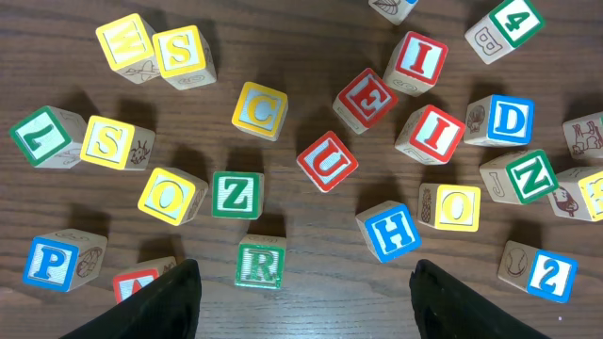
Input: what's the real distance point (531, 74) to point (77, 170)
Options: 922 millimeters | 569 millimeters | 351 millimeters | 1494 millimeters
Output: 351 millimeters
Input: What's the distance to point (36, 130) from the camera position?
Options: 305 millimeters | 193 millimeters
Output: 193 millimeters
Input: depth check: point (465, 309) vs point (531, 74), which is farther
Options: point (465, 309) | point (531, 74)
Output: point (531, 74)
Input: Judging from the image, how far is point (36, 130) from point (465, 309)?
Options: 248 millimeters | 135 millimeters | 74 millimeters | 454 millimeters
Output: 248 millimeters
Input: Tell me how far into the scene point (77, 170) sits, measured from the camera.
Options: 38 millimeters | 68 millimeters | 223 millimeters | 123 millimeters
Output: 223 millimeters
